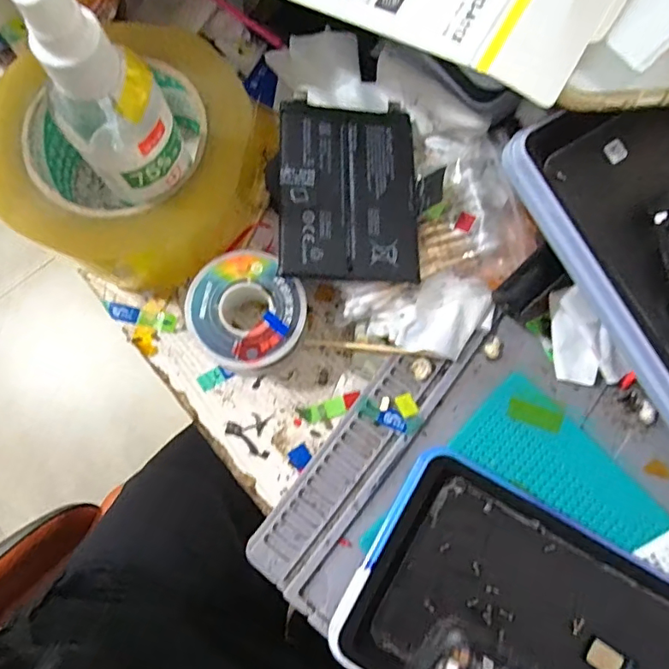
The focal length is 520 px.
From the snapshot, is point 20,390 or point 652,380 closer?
point 652,380

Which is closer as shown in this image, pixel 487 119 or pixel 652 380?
pixel 652 380

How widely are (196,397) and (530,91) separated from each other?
0.198 metres

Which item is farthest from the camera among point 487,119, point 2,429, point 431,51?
point 2,429

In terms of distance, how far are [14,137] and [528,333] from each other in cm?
25.9

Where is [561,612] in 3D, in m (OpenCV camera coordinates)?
(0.095, 0.116, 0.220)

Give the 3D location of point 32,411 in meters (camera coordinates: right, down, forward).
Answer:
(-0.575, 0.146, 0.982)

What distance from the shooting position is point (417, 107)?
0.845ft

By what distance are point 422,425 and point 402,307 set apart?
0.057 metres

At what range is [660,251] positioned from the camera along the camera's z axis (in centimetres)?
22.0

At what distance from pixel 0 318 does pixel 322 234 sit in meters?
1.019

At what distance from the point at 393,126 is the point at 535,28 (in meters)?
0.074

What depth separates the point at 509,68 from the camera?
0.198 m

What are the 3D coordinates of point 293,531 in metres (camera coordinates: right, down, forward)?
(-0.019, 0.091, 0.241)

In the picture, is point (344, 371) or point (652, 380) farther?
point (344, 371)

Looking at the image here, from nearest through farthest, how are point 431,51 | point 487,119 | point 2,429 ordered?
point 431,51 < point 487,119 < point 2,429

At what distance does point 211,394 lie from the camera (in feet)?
0.842

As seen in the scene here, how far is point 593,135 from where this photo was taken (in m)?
0.231

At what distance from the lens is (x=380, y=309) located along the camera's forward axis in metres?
0.249

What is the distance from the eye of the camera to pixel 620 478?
0.804 feet

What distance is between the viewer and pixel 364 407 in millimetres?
249

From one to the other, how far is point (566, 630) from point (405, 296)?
0.518 ft

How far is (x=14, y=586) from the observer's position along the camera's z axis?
0.483 m
